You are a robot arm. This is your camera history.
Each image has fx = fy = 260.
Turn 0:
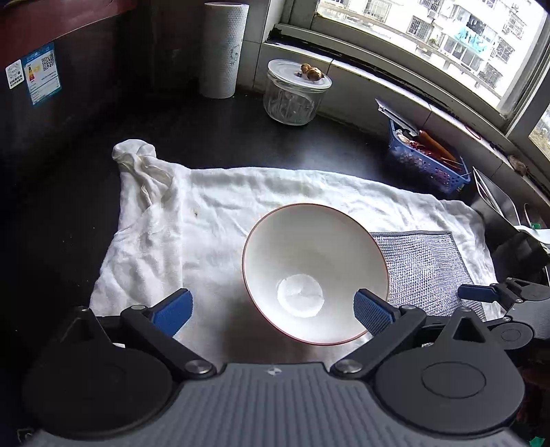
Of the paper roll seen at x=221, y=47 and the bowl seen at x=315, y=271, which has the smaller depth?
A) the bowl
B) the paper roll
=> A)
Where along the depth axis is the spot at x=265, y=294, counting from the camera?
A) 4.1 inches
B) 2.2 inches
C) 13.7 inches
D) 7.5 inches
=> D)
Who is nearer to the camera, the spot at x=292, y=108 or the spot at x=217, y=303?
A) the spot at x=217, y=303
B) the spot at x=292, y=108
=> A)
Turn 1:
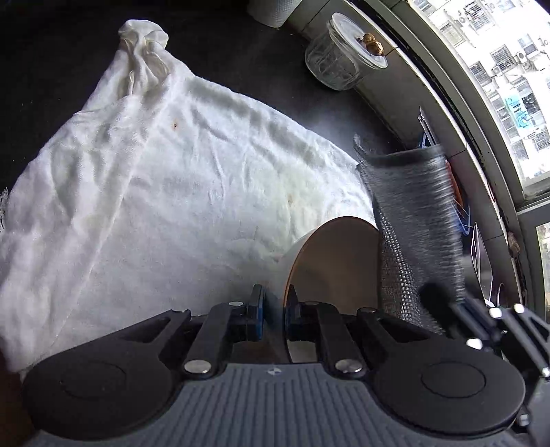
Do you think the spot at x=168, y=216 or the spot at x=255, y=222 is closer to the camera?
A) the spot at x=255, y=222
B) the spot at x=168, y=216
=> B)
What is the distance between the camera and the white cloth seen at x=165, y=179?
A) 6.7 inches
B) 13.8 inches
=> A)
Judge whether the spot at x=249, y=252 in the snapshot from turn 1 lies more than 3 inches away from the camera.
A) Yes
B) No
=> A)
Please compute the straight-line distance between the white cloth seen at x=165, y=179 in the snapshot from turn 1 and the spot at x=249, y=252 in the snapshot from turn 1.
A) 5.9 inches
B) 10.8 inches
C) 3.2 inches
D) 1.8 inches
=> C)
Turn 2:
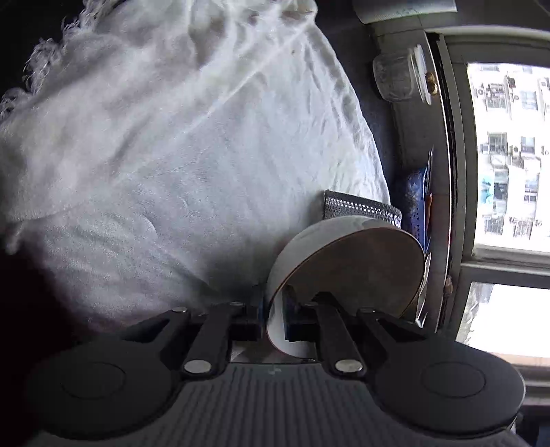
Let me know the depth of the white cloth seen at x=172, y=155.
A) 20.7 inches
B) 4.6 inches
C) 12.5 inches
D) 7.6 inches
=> B)
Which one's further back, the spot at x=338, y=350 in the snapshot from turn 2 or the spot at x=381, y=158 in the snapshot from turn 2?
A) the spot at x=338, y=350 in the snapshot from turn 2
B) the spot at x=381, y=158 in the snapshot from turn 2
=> B)
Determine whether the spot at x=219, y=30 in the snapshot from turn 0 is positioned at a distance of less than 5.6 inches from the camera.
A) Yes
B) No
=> B)
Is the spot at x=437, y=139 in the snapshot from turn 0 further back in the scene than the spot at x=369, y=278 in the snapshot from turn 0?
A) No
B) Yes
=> B)
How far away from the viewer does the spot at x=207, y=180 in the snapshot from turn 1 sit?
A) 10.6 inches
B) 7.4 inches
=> B)
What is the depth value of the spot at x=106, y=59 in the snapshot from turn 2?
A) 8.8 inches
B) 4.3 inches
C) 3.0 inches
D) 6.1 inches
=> C)
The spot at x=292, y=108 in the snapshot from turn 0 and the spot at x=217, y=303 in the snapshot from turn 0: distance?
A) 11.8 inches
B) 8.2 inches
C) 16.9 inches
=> A)
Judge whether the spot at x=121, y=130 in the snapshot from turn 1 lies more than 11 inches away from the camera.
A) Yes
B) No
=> B)
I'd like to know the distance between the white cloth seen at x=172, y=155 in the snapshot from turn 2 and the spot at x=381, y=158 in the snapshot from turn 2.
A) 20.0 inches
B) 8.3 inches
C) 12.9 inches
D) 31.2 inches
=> C)
